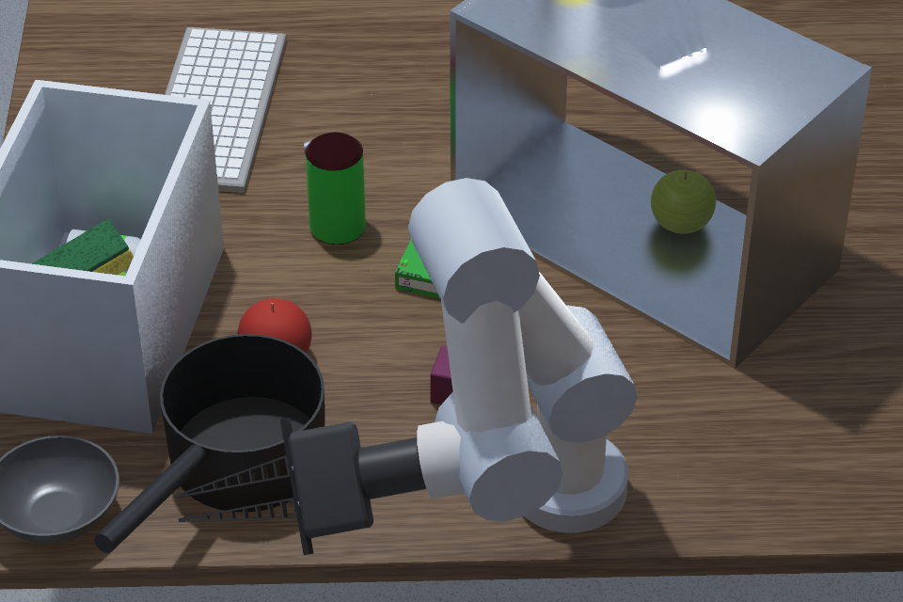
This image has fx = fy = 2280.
1. Could you estimate how far the bowl at column 55, row 488 is from the camera? Give it in feet. Round it.
8
2. Give the depth of the spot at pixel column 465, row 251 relative to the camera. Give it in feet. Round it.
7
3. What's the depth of the spot at pixel column 465, row 180 in this frame? Give it in feet. Round it.
7
4. Which sits closer to the camera, the keyboard at column 230, row 90 or the spot at pixel column 639, row 493, in this frame?
spot at pixel column 639, row 493
5. distance camera the spot at pixel column 67, row 533
Give it in feet. Round it.
8
6. What's the depth of the can at column 336, row 188 in this frame? Give it in feet. Round it.
9
